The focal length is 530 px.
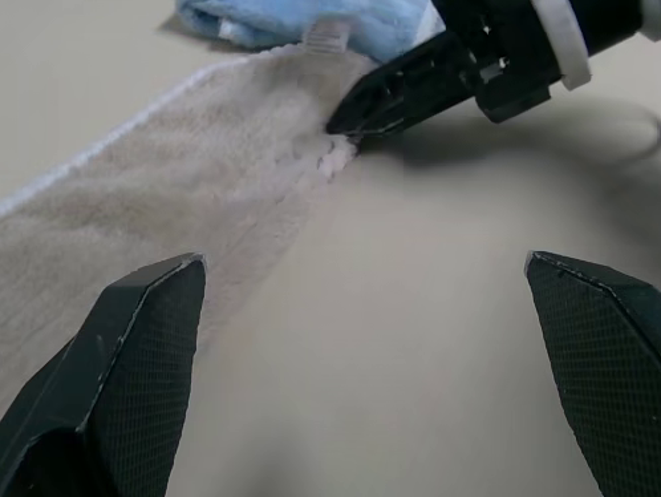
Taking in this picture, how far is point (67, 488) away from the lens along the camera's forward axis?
5.8 cm

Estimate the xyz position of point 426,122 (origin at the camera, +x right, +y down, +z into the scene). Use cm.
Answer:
(5.0, -6.6, 27.3)

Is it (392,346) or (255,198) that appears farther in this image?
(255,198)

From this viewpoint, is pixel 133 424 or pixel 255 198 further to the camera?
pixel 255 198

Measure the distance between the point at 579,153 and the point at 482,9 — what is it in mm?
94

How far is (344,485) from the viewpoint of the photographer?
0.476 ft

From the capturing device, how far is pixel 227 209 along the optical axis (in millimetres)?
219

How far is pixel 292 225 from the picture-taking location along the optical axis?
215 millimetres

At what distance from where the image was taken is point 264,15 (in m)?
0.313

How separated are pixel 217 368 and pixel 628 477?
0.400 ft

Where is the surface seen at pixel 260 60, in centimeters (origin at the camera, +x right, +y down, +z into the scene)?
(-4.2, -11.2, 30.6)

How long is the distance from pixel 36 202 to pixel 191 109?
0.308ft

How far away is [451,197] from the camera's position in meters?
0.234

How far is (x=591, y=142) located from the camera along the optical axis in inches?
10.57

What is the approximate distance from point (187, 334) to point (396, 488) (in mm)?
85

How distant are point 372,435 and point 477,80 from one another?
0.155 metres

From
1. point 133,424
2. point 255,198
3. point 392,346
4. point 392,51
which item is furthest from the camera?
point 392,51

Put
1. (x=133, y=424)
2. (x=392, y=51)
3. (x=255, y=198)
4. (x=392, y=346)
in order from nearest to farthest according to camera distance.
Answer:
(x=133, y=424), (x=392, y=346), (x=255, y=198), (x=392, y=51)

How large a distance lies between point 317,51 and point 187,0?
101mm

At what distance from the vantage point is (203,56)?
318mm

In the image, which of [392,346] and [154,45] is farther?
[154,45]

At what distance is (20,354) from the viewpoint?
0.161 meters

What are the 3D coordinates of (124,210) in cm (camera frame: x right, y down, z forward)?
(-8.5, -1.6, 21.2)
